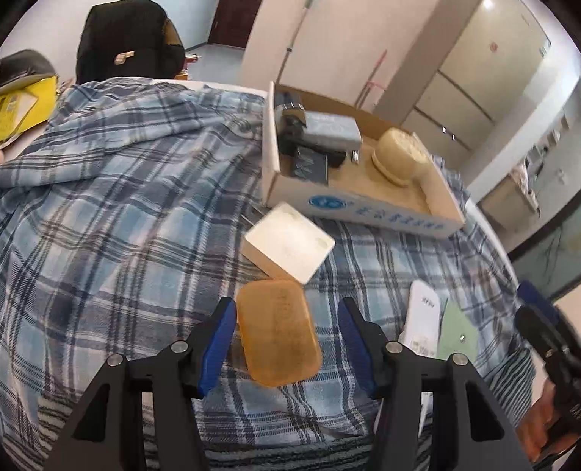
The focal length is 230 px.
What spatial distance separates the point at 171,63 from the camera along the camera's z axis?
0.859 metres

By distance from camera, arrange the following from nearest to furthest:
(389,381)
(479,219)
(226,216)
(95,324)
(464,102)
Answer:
(389,381) → (95,324) → (226,216) → (479,219) → (464,102)

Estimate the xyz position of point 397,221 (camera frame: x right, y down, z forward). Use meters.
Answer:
(0.104, -0.015, 0.210)

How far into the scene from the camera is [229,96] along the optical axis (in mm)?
269

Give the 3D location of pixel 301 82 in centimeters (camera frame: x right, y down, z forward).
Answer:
(7.6, -100.1, 128.4)

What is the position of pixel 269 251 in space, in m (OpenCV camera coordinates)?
(-0.013, 0.010, 0.144)

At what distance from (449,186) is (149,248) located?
0.442 m

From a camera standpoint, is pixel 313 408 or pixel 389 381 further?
pixel 313 408

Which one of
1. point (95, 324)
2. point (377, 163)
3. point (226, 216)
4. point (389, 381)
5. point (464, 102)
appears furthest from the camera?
point (464, 102)

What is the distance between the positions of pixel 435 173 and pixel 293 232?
0.838 ft

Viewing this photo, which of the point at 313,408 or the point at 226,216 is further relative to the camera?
the point at 226,216

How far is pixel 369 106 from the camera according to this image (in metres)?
1.392

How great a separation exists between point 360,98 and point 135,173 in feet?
4.437

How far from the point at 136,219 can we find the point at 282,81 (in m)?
1.515

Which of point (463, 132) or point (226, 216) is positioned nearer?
point (226, 216)

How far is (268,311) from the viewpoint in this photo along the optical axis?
12.3 centimetres

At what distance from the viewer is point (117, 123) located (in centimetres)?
17.3

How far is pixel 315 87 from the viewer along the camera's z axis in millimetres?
1310

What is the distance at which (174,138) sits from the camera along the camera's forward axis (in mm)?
201

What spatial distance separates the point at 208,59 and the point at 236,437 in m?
3.510

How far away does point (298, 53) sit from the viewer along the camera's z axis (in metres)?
1.118

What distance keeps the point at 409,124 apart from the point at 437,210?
0.999 m

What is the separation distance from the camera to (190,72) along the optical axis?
195.1 cm
